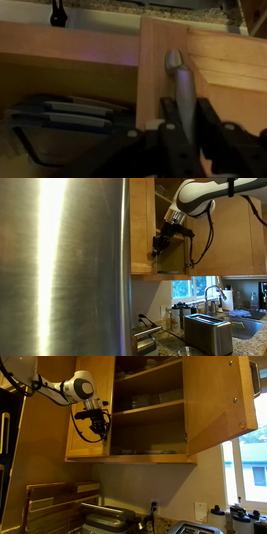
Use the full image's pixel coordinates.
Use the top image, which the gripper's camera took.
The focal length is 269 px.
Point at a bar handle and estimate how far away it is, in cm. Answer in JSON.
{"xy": [185, 83], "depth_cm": 16.5}
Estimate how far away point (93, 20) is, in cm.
73.5
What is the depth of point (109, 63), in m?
0.28
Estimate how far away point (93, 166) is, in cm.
9.8
